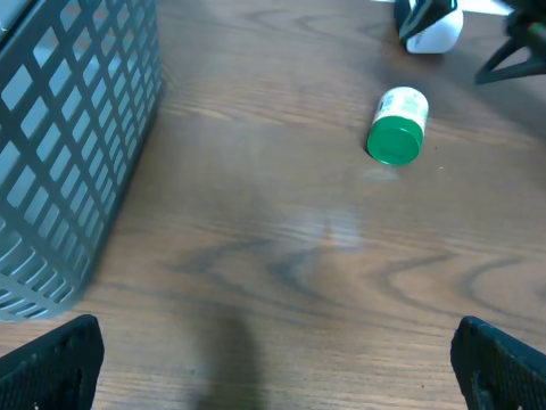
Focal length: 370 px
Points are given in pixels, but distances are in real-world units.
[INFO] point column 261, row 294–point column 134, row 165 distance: 21.0cm
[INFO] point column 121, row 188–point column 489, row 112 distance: 54.3cm
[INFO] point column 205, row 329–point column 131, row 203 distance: 17.2cm
